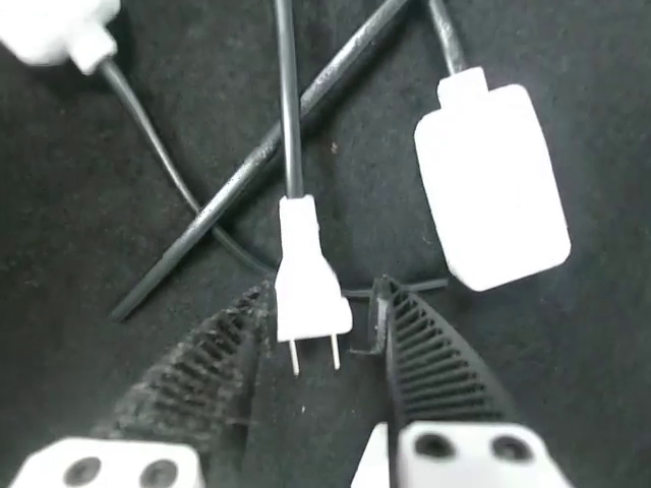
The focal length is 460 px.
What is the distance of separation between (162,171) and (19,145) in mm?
41

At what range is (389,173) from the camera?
14.1 cm

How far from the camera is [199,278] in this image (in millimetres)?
144

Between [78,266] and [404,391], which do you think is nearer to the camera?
[404,391]

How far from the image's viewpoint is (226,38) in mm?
133

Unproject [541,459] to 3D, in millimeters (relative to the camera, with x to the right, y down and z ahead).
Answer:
(34, 34, 72)

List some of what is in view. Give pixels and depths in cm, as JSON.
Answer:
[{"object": "white two-prong plug", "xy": [311, 290], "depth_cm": 12.1}]

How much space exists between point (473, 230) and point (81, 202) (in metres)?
0.114

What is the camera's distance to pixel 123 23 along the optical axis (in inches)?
5.18

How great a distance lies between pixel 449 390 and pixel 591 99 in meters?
0.103

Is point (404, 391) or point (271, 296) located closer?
point (404, 391)

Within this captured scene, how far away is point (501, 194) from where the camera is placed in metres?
0.123

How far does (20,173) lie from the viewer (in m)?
0.137

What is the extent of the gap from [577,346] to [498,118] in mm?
82

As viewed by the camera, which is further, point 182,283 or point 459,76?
point 182,283

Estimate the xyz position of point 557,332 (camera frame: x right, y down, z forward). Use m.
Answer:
(0.077, 0.031, 0.150)

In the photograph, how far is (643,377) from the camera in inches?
6.03

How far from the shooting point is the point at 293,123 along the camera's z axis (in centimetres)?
11.8
